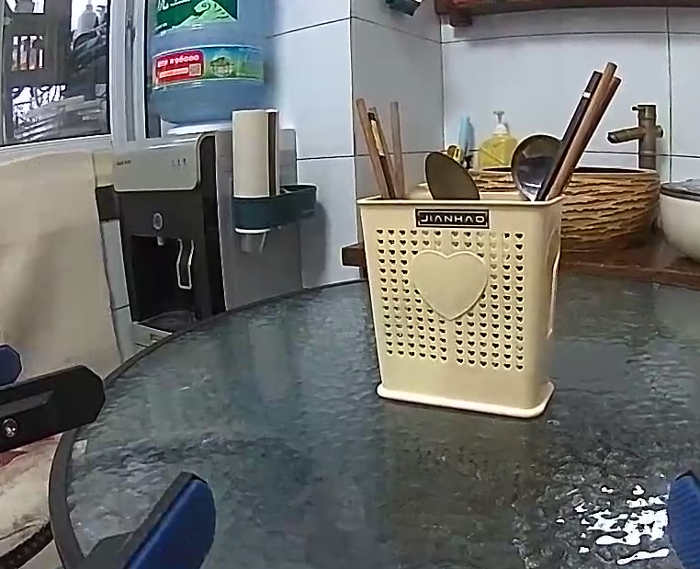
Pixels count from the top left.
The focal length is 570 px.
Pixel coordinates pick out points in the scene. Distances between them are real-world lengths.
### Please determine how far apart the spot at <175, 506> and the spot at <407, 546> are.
0.198 metres

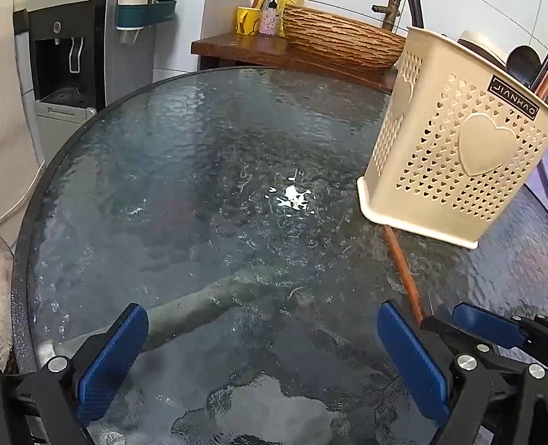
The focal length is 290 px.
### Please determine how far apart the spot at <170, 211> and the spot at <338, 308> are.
0.131 metres

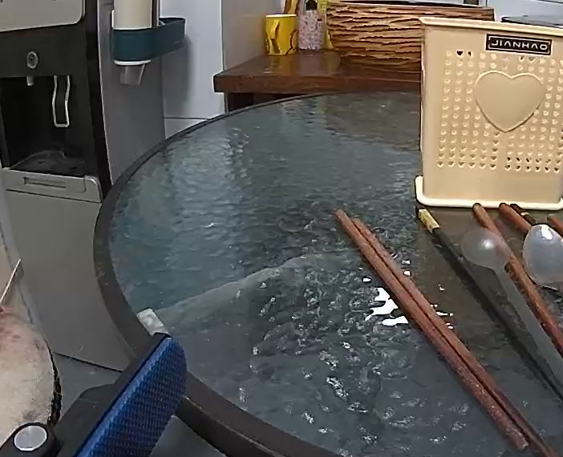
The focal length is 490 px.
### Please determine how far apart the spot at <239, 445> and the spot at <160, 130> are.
1.038 metres

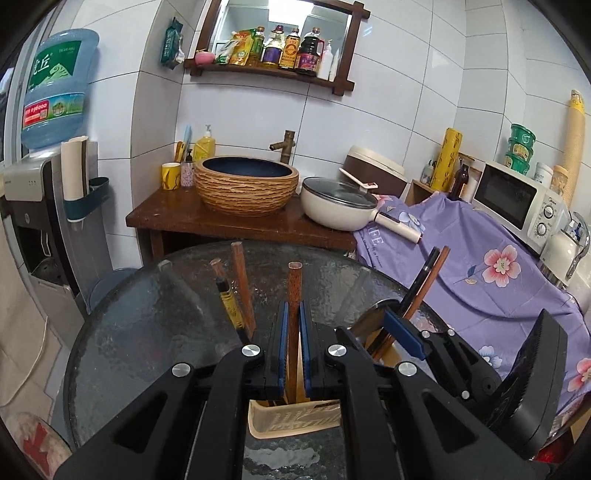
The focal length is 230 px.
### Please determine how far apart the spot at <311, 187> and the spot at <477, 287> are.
0.692 metres

